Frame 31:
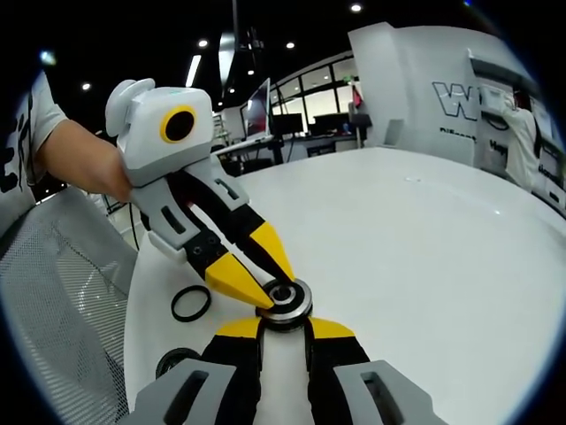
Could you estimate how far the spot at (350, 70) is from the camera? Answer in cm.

218.7 centimetres from the camera.

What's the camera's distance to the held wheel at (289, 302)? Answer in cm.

That's 12.0 centimetres.

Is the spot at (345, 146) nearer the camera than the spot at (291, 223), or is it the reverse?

The spot at (291, 223) is in front.

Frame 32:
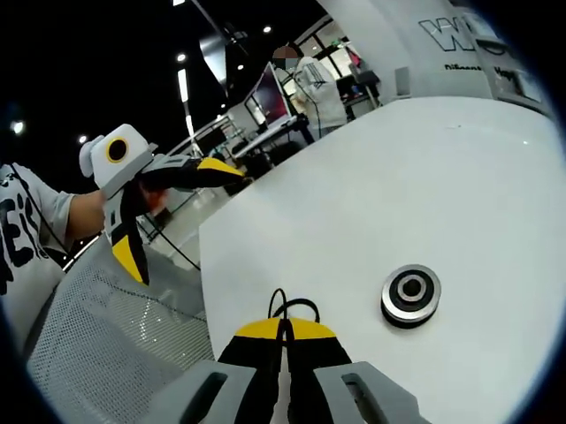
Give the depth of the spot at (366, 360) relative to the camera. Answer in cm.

It's roughly 9.0 centimetres from the lens.

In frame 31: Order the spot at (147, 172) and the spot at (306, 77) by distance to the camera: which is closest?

I'd say the spot at (147, 172).

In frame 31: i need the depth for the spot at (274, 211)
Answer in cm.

That's 30.8 centimetres.

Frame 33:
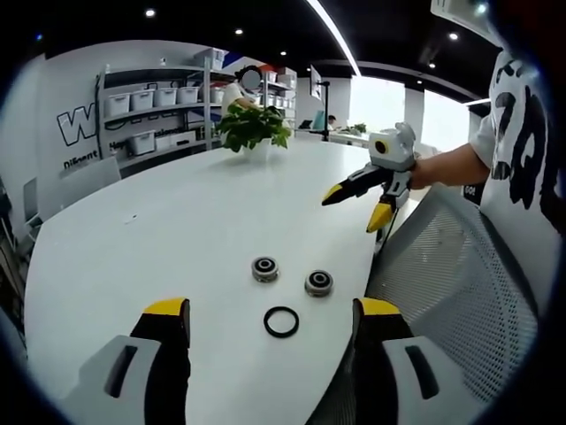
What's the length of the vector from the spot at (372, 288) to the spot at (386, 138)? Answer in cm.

Close to 25.6 centimetres.

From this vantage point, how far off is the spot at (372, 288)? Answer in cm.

It's about 28.9 centimetres away.

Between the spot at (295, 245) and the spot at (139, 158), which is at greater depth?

The spot at (139, 158) is the farther one.

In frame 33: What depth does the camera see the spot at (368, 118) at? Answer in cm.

I'd estimate 444.1 centimetres.

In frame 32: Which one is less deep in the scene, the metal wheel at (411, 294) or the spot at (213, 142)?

The metal wheel at (411, 294).

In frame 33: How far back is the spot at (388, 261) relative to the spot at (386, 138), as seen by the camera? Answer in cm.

Roughly 5.9 centimetres farther from the camera.

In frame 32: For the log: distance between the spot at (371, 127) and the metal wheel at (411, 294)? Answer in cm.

54.2 centimetres

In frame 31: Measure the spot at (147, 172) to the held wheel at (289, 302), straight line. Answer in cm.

I get 13.5 centimetres.

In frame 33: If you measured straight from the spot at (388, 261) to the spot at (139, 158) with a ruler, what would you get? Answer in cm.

Straight line: 240.4 centimetres.

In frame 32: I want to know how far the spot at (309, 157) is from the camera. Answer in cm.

The depth is 49.8 centimetres.

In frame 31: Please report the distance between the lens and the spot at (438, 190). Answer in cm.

Estimated at 30.7 centimetres.

